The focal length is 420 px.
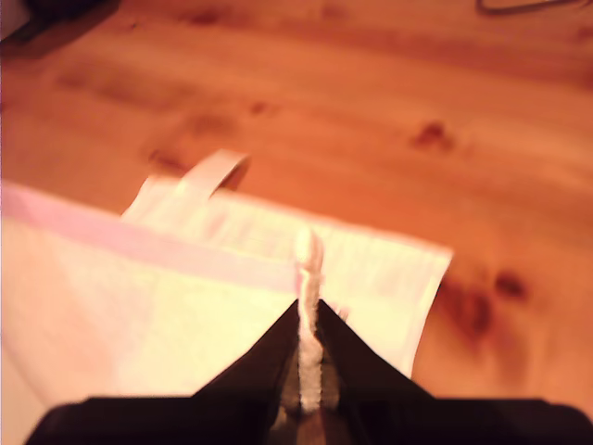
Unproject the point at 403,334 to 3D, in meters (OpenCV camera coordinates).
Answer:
(0.053, 0.059, 0.223)

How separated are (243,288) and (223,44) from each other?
302 mm

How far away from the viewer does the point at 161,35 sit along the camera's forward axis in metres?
0.483

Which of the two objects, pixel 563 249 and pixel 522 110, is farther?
pixel 522 110

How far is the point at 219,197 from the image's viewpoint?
30.7 cm

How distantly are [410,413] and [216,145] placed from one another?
315 mm

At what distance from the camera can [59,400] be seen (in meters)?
0.227

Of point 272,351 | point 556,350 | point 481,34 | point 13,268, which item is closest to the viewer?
point 272,351

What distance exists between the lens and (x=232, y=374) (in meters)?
0.086

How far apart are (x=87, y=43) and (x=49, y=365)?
0.414 metres

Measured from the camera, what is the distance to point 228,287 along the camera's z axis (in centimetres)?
25.3

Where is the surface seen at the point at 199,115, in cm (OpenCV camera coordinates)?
(-9.1, -9.5, 37.4)

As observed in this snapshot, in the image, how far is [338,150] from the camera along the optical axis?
1.040ft

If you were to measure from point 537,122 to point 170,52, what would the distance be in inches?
14.26

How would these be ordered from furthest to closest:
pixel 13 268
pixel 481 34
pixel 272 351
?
pixel 481 34
pixel 13 268
pixel 272 351

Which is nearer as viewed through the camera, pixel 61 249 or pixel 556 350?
pixel 556 350

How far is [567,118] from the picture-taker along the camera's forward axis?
11.66 inches

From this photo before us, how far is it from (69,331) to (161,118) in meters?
0.206

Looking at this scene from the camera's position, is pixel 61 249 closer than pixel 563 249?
No

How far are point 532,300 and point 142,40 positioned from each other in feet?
1.550

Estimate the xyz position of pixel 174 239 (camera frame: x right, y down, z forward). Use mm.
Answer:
(-86, 12, 285)

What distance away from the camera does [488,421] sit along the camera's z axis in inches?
2.11

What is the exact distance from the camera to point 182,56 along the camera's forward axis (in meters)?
0.445
